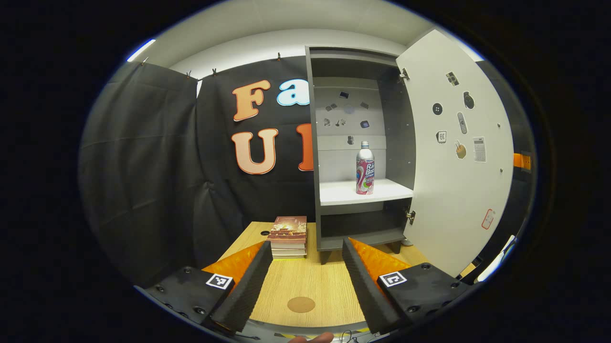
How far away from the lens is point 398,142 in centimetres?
57.0

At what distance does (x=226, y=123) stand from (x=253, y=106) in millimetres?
226

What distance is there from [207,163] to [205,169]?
51mm

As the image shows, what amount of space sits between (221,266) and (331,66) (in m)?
0.757

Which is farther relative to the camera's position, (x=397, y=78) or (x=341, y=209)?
(x=341, y=209)

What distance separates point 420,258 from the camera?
42.9cm

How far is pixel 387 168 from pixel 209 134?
113.0 cm

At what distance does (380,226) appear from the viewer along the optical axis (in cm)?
57.8

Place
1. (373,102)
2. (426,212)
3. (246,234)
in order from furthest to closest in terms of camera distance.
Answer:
(246,234)
(373,102)
(426,212)

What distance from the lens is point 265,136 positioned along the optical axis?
0.895m

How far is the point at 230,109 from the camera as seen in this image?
873mm

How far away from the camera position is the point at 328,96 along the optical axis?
68.0cm

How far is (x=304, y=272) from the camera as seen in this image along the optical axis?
49.9 cm

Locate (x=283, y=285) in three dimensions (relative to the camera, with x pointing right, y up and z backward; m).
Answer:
(-0.091, -0.465, -0.417)

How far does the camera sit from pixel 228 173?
969 mm

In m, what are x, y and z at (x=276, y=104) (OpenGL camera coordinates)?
(-0.206, 0.507, -0.874)

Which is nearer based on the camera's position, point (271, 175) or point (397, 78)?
point (397, 78)

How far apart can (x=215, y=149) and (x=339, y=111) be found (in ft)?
2.757

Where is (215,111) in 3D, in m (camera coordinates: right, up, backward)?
(-0.657, 0.502, -0.861)

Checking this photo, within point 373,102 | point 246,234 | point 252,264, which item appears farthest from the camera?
point 246,234

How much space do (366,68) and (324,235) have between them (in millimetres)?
843

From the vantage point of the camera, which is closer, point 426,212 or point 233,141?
point 426,212

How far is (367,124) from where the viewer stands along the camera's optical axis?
27.59 inches
